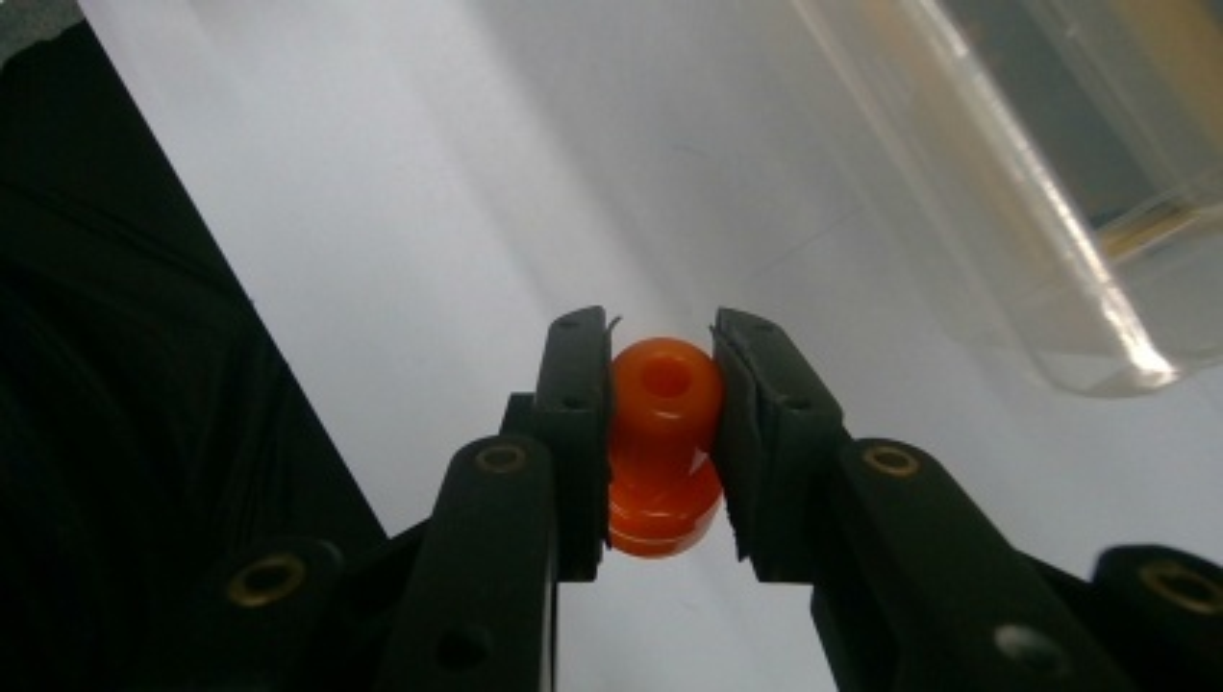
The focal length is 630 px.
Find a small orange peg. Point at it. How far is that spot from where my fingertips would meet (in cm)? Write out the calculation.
Where the fingertips would meet: pixel (660, 382), depth ≈ 11.2 cm
Small orange peg: pixel (664, 439), depth ≈ 9.2 cm
Forward = object depth − fingertip depth = 9.2 − 11.2 = -2.0 cm
Right of the fingertips ≈ -0.1 cm
Down from the fingertips ≈ 0.7 cm
Straight-line distance = √(forward² + right² + down²) = √((-2.0)² + (-0.1)² + 0.7²) = 2.1 cm
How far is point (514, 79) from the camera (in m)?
0.301
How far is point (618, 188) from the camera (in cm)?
29.5
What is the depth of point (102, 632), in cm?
35.3
